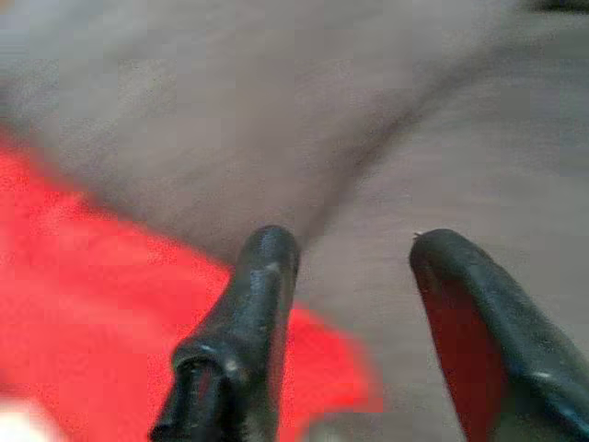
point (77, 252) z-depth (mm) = 184
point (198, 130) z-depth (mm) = 209
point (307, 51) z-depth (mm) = 242
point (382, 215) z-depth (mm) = 265
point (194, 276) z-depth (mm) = 189
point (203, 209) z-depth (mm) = 213
